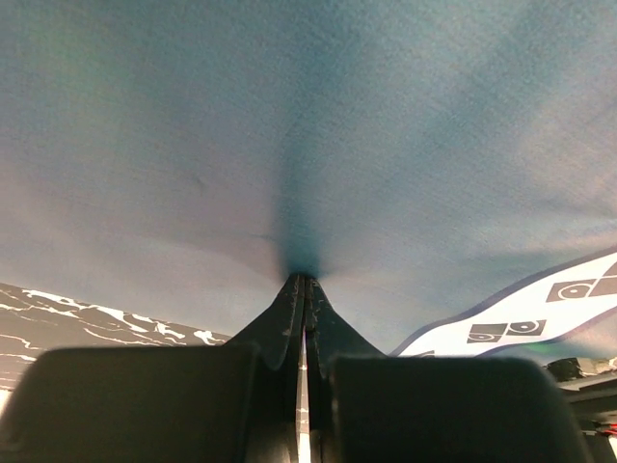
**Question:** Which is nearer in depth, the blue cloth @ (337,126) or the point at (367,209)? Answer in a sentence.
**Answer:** Of the blue cloth @ (337,126) and the point at (367,209), nearest the camera position is the blue cloth @ (337,126).

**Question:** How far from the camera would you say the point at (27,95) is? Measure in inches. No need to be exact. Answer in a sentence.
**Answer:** Measured from the camera, the point at (27,95) is 3 inches away.

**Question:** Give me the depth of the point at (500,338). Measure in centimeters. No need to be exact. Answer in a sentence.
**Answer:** The point at (500,338) sits 19 centimeters from the camera.

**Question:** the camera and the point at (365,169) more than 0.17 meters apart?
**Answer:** No

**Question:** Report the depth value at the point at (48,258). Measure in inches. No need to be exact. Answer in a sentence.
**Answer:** The camera sees the point at (48,258) at a depth of 5 inches.

